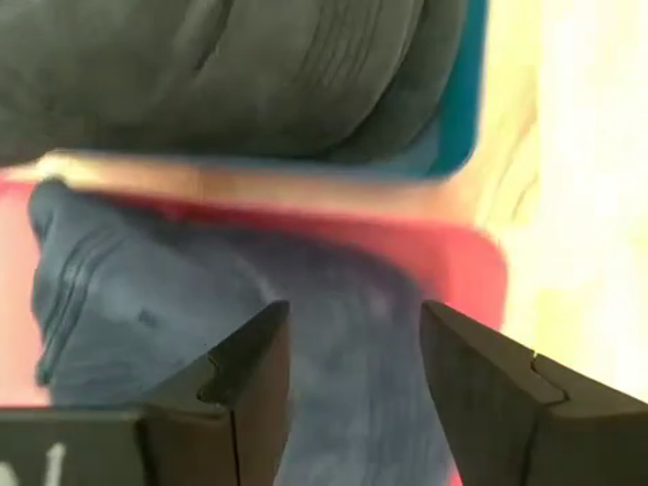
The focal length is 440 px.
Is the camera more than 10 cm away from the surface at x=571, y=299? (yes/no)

Yes

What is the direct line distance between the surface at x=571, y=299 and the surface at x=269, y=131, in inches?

Approximately 7 in

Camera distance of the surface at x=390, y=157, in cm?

Approximately 22 cm

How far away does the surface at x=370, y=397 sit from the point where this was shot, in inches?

Approximately 7 in

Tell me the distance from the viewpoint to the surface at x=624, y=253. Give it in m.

Approximately 0.23 m

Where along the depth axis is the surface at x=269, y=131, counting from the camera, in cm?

Approximately 19 cm

